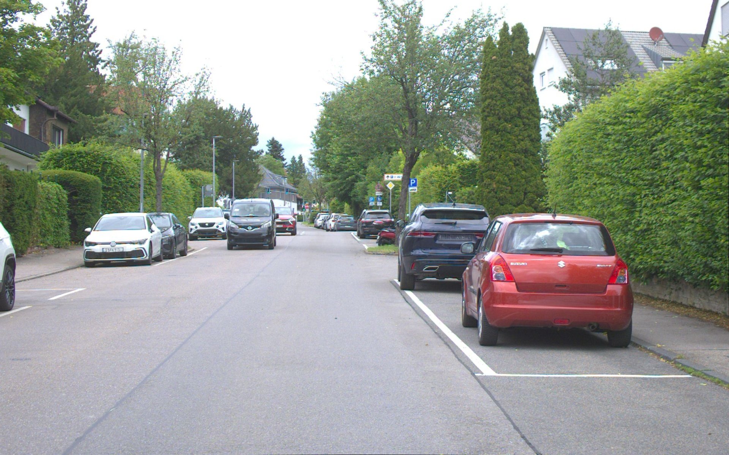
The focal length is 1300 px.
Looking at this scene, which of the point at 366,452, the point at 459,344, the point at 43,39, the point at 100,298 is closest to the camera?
the point at 366,452

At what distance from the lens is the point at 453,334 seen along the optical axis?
52.2ft

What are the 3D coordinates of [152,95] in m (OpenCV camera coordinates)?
(-7.50, -4.55, 46.64)

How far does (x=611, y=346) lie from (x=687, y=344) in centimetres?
85

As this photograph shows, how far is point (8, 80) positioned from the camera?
34633mm

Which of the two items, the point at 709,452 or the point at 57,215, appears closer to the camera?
the point at 709,452

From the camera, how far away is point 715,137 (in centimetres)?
1636

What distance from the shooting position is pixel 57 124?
70688mm

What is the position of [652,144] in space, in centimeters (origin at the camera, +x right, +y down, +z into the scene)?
(429, -115, 1918)

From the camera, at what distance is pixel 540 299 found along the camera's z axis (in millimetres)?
14016

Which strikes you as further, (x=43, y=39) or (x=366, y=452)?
(x=43, y=39)

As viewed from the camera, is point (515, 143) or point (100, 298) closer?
point (100, 298)

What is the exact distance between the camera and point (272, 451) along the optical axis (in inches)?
326

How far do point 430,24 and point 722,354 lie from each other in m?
31.8

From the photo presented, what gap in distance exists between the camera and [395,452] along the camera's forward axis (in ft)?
27.1

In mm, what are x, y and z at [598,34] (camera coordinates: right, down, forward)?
(7809, -6191, 42978)

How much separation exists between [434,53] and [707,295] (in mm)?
27810

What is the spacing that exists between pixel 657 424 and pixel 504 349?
5.00 meters

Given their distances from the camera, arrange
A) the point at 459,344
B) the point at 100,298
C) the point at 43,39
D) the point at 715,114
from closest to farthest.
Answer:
the point at 459,344 < the point at 715,114 < the point at 100,298 < the point at 43,39

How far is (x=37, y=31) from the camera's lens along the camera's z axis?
122 ft

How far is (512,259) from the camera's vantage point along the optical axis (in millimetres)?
14333

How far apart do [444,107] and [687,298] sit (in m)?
28.5

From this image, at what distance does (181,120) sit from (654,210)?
3083 cm
